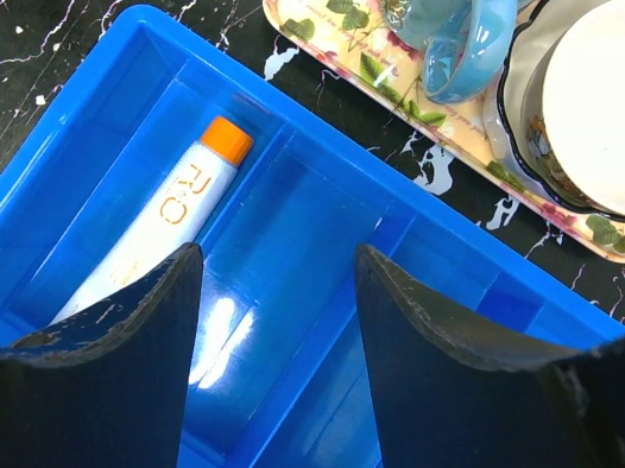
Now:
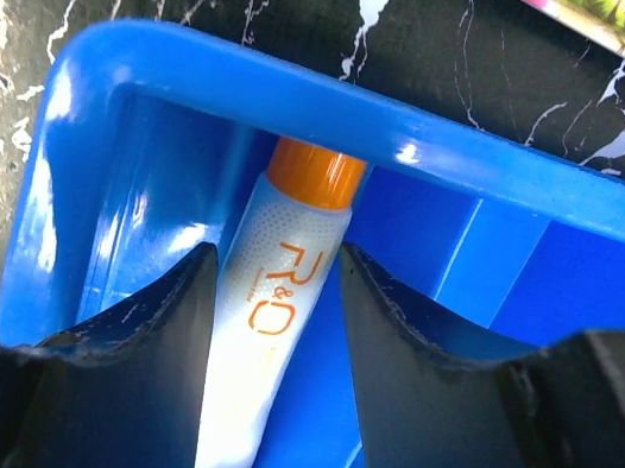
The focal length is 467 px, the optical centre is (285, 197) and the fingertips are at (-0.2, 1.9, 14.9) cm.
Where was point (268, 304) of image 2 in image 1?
[173, 200]
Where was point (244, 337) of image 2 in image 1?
[156, 222]
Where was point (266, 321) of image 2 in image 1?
[170, 212]
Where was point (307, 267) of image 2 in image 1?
[200, 183]
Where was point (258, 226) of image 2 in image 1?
[183, 157]
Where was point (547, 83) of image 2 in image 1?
[367, 133]
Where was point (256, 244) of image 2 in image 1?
[178, 165]
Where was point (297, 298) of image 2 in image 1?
[191, 201]
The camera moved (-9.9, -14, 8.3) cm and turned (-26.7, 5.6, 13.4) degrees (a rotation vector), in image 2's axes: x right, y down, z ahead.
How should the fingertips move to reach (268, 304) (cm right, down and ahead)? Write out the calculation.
In image 1: (173, 200)
Lens distortion: small
With the camera's turn undone = (173, 200) rotated by (26.7, -5.6, -13.4) degrees = (85, 2)
Parallax in y = 2 - 304 = -302 px
Pixels from centre = 2 - 197 = -195 px
Depth = (focal length · move down - pixels from centre · move ahead) / parallax = (467 · (-14) - (-195) · 8.3) / (-302) = (-6538 - (-1618.5)) / (-302) = -4919.5 / (-302) = 16.3 cm
Right of the camera = (x - centre x) · depth / focal length = (268 - 285) · 16.3 / 467 = -0.6 cm
Down from the camera = (y - centre y) · depth / focal length = (304 - 197) · 16.3 / 467 = 3.7 cm
Offset = (right, down, depth) - fingertips = (-0.6, 3.7, 16.3) - (-0.2, 1.9, 14.9) = (-0.4, 1.8, 1.4) cm
Between the fingers? no
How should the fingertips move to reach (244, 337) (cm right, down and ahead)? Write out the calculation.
In image 1: (156, 222)
Lens distortion: small
With the camera's turn undone = (156, 222) rotated by (26.7, -5.6, -13.4) degrees = (76, 32)
Parallax in y = 32 - 337 = -305 px
Pixels from centre = 32 - 197 = -165 px
Depth = (focal length · move down - pixels from centre · move ahead) / parallax = (467 · (-14) - (-165) · 8.3) / (-305) = (-6538 - (-1369.5)) / (-305) = -5168.5 / (-305) = 16.9 cm
Right of the camera = (x - centre x) · depth / focal length = (244 - 285) · 16.9 / 467 = -1.5 cm
Down from the camera = (y - centre y) · depth / focal length = (337 - 197) · 16.9 / 467 = 5.1 cm
Offset = (right, down, depth) - fingertips = (-1.5, 5.1, 16.9) - (-0.2, 1.9, 14.9) = (-1.3, 3.2, 2.0) cm
Between the fingers? no
